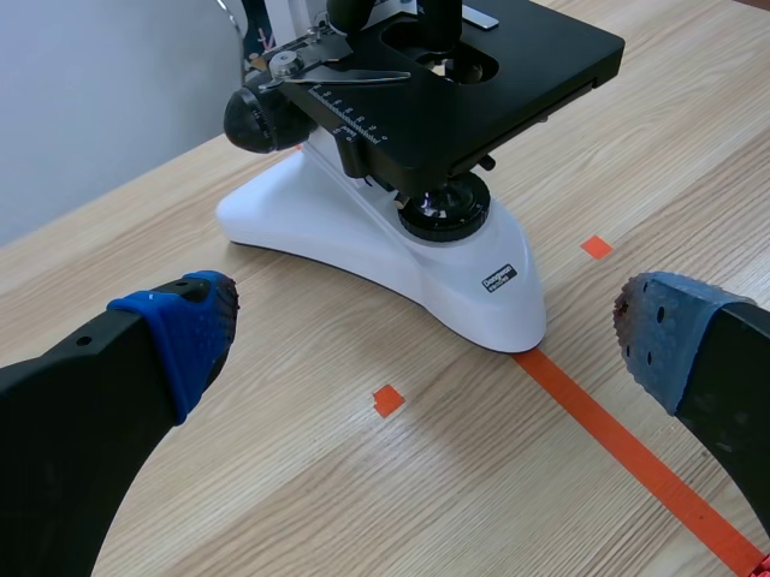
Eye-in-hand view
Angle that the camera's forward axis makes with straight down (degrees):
36°
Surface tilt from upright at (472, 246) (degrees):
54°
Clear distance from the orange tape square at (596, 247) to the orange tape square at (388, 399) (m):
0.194 m
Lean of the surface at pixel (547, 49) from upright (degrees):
88°
